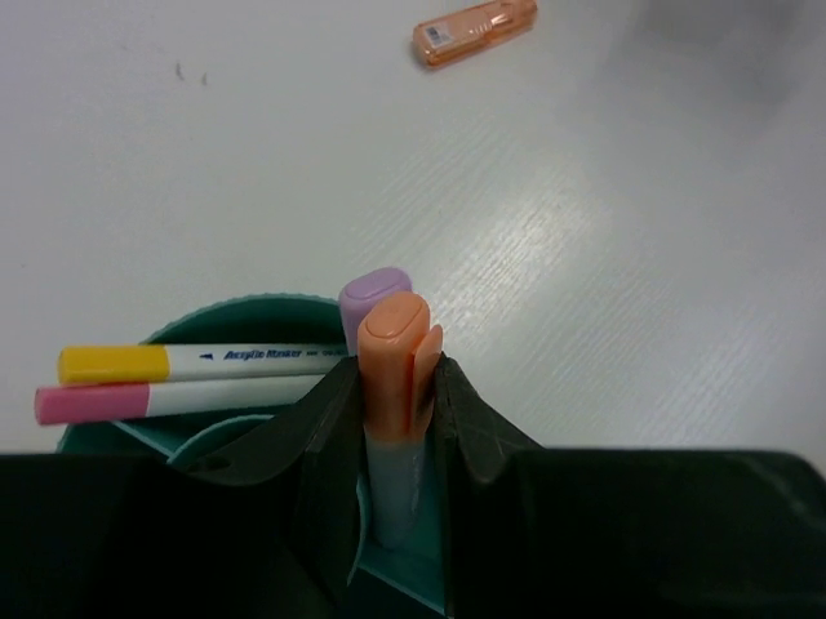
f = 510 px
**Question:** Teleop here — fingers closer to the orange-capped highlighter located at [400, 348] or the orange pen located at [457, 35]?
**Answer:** orange-capped highlighter

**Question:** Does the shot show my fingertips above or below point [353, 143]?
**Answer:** below

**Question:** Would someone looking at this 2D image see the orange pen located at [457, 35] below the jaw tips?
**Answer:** no

